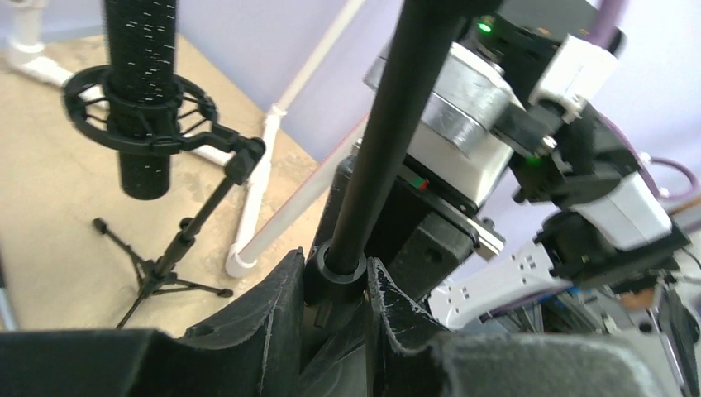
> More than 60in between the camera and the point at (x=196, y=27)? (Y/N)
N
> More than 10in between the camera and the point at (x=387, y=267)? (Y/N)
N
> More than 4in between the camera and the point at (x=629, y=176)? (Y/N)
Y
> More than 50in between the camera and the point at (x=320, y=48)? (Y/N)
N
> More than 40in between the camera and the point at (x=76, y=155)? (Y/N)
N
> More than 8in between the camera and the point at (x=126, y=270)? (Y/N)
Y
